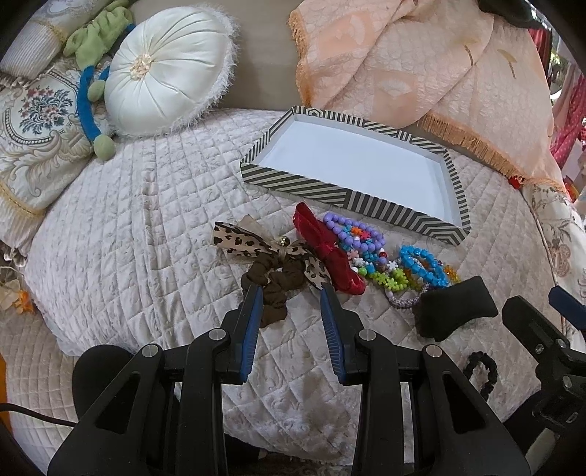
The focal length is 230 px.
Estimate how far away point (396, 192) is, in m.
0.31
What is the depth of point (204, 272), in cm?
22.9
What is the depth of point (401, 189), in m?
0.32
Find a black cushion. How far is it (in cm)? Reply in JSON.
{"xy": [454, 311], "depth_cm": 16.7}
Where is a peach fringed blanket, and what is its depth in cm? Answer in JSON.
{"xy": [421, 73], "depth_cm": 32.0}
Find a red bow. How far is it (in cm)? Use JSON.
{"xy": [326, 249], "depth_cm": 19.7}
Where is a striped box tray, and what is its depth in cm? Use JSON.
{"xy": [366, 200], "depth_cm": 26.0}
